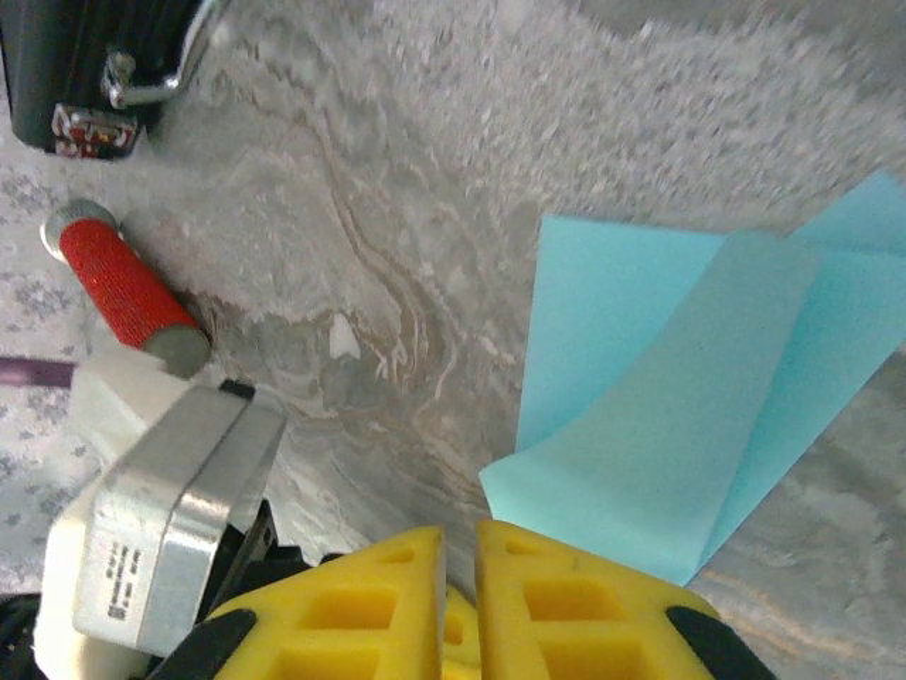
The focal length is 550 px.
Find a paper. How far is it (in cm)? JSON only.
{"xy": [599, 478], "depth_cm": 13.3}
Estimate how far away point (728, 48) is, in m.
0.10
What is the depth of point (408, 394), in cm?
18.8
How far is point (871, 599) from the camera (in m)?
0.10
